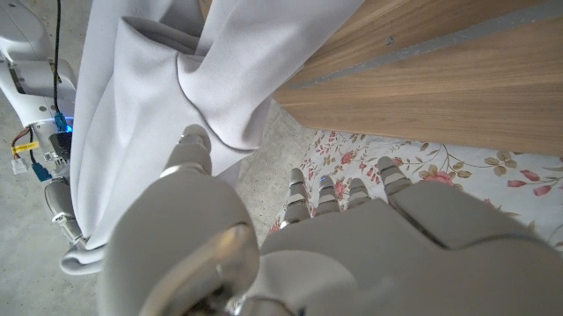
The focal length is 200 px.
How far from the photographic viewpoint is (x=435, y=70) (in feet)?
1.06

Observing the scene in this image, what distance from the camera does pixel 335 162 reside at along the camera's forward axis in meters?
0.77

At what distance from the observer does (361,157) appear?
67.3 centimetres

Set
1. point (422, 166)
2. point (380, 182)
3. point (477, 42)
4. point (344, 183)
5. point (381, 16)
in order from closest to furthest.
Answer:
point (477, 42), point (381, 16), point (422, 166), point (380, 182), point (344, 183)

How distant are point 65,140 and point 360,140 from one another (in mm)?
759

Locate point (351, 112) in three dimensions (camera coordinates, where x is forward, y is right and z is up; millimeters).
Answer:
(604, 229, 143)

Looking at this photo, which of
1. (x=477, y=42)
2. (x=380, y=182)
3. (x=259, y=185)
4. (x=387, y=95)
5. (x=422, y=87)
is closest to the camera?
(x=477, y=42)

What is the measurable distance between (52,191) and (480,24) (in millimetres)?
629

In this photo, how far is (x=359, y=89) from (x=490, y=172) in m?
0.30

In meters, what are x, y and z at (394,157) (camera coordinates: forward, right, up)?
(0.575, 0.345, 0.015)

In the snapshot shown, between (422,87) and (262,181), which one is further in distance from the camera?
(262,181)

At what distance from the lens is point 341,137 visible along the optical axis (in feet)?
2.66

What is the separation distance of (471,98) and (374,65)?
0.544 ft

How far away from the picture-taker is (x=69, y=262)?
0.911ft

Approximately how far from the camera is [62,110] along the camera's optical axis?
0.32 metres

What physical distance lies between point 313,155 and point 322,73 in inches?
17.23

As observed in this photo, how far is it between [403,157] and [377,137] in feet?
0.41

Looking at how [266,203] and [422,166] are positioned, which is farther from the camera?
[266,203]

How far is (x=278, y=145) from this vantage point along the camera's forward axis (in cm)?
100.2

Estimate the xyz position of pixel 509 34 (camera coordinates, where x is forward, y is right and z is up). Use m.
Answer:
(0.231, 0.273, 0.139)

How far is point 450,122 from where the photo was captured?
398 mm

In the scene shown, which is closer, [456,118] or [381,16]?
[381,16]

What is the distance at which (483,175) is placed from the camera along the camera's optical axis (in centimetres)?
39.6
